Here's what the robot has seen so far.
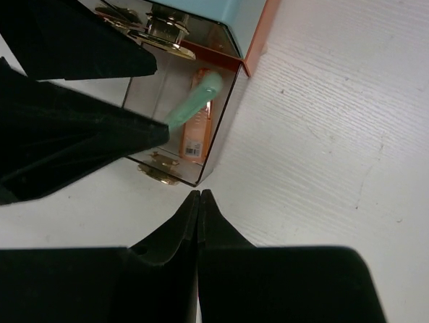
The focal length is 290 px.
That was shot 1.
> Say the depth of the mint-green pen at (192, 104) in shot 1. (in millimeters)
234 millimetres.
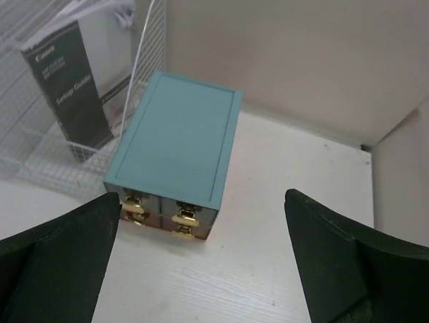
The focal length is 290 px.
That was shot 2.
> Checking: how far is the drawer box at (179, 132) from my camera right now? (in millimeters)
441 millimetres.
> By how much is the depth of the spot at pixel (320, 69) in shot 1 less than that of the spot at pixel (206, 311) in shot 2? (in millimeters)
196 millimetres.
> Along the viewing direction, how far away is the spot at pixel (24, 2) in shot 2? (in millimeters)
612 millimetres.
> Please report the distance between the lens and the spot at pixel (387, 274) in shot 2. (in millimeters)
62 millimetres.
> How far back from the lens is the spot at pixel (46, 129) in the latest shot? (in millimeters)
575 millimetres.
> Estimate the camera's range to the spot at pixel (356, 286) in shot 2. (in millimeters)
77 millimetres.
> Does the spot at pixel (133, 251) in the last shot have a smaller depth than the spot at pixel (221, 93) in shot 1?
Nope.
